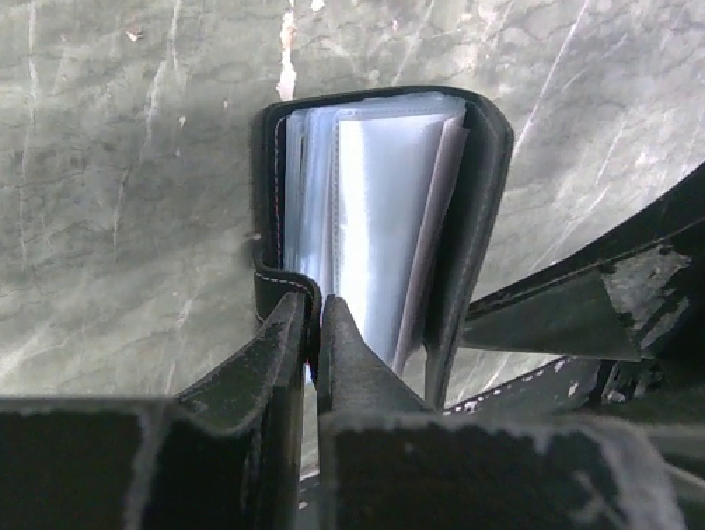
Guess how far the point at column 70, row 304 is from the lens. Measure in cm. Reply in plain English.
The z-distance from the camera to the point at column 70, row 304 is 15.5 centimeters.
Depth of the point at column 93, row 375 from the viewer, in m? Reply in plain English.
Along the camera's viewing axis, the point at column 93, row 375 is 0.169 meters out.
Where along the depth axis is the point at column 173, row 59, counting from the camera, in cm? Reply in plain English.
The distance from the camera to the point at column 173, row 59 is 14.1 centimeters.
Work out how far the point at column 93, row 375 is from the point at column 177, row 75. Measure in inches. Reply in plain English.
The actual distance between the point at column 93, row 375 and the point at column 177, row 75 is close to 3.7 inches.
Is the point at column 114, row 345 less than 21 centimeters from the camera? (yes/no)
Yes.
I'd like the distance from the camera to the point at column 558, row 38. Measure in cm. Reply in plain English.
In this image, the depth of the point at column 558, row 38 is roughly 22.3 centimeters.
